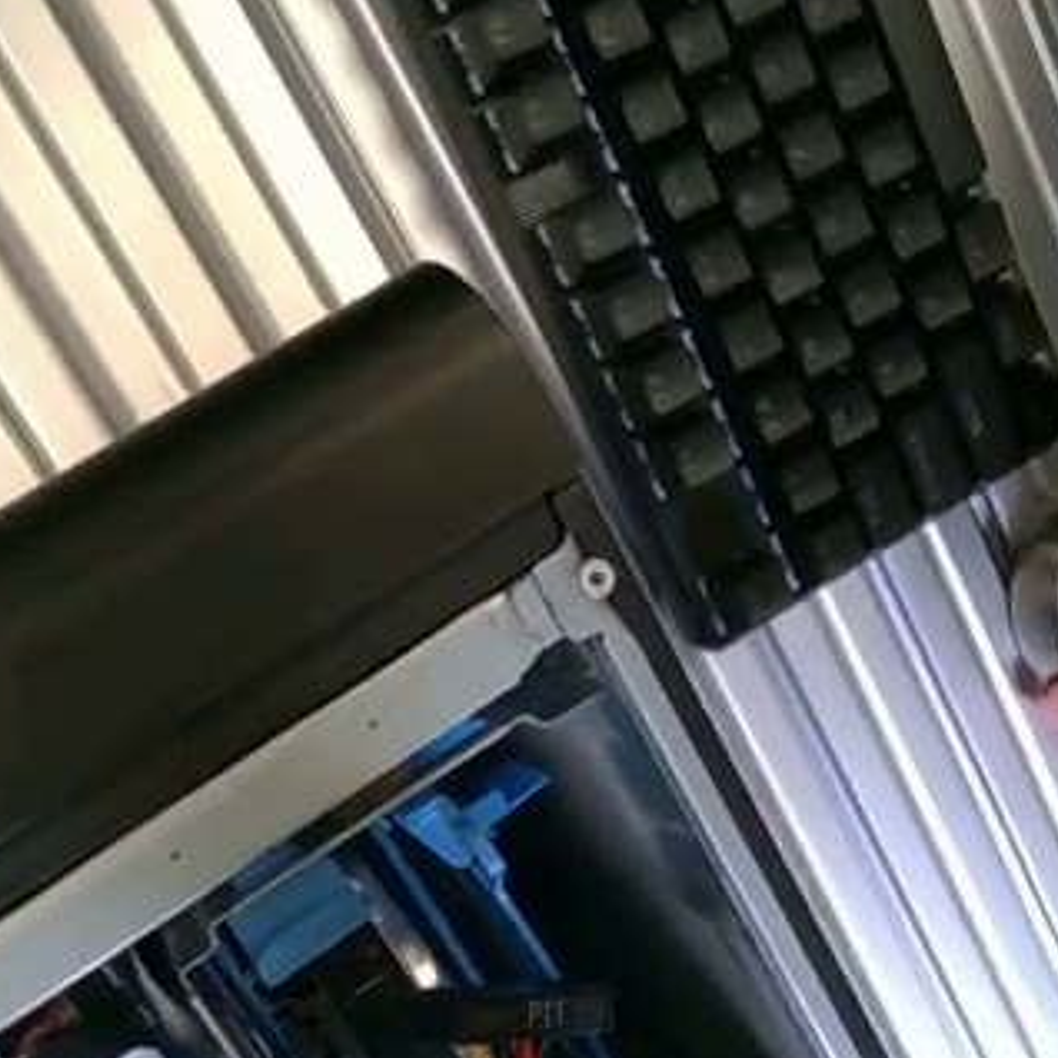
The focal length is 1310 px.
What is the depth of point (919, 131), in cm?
32.6
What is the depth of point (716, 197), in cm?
30.8
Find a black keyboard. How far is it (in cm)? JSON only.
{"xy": [713, 108], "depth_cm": 30.8}
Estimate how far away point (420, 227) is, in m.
0.326
